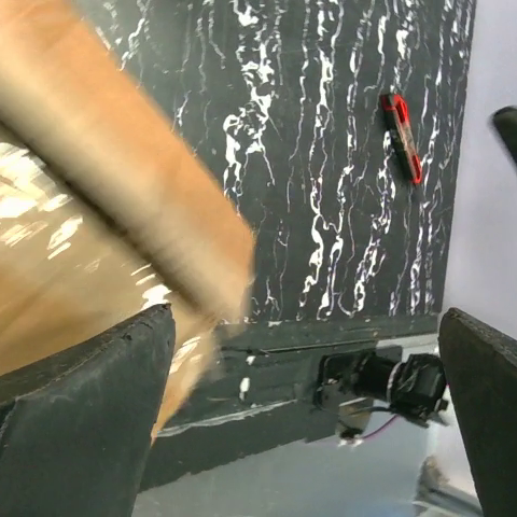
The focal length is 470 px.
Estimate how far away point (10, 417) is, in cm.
7.0
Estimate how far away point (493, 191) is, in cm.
85.2
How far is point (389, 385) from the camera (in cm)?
63.5
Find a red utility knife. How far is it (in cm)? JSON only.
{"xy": [392, 101], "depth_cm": 66.6}
